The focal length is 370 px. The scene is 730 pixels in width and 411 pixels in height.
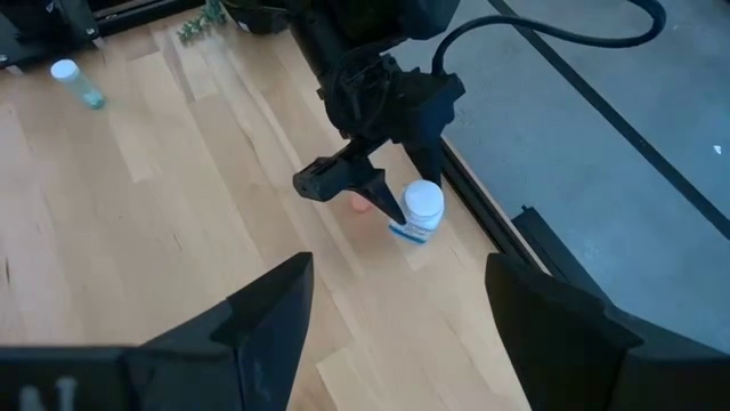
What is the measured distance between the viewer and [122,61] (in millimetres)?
515

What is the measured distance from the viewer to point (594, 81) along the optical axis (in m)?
1.716

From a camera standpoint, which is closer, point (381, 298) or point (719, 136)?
point (381, 298)

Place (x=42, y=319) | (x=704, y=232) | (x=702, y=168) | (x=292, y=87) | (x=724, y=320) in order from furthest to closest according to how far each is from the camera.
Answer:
(x=702, y=168)
(x=704, y=232)
(x=724, y=320)
(x=292, y=87)
(x=42, y=319)

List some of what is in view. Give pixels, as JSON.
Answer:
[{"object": "pinkish bottle", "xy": [361, 204]}]

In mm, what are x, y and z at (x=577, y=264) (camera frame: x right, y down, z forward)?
(473, 134, 809)

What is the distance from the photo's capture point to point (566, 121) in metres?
1.613

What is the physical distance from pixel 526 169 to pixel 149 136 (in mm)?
1395

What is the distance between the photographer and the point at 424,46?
66.65 inches

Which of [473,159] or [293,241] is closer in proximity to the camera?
[293,241]

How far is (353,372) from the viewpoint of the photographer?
0.377 metres

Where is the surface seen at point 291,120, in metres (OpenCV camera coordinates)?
(-0.094, -0.110, 0.490)

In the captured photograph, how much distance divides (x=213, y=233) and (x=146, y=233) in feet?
0.249

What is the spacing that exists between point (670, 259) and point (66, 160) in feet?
5.964

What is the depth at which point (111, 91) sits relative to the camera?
1.617 feet

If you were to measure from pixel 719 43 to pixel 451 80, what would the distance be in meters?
2.454

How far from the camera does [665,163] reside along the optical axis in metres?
1.563

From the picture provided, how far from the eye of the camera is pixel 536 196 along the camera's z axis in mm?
1454
